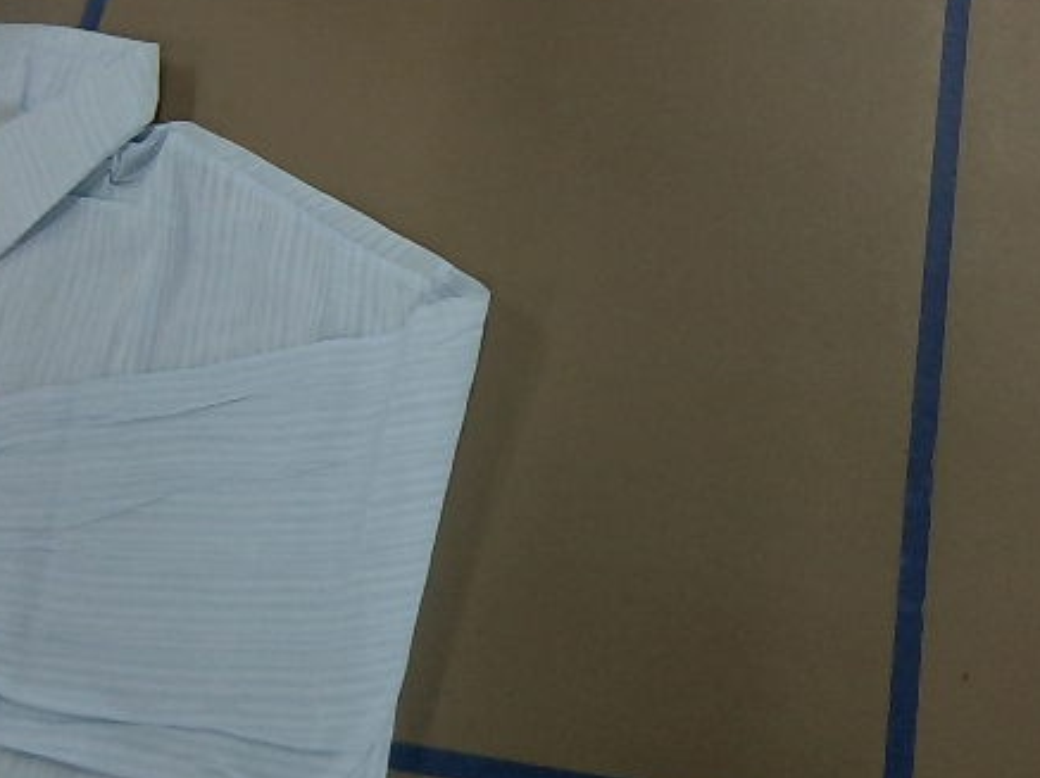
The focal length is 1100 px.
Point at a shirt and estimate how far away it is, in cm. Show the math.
Location: (179, 377)
Edge pixels: (63, 762), (197, 126)
Span in the image = sqrt((197 - 63)^2 + (762 - 126)^2) = 650 px
True span: about 26.5 cm
Distance from the camera = focal length * true span / span in the image = 1100 * 26.5 / 650 = 44.8 cm
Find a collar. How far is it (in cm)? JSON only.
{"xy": [84, 89], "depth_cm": 50.5}
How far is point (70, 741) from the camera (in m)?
0.418
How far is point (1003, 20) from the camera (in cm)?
46.8
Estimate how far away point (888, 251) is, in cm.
44.5
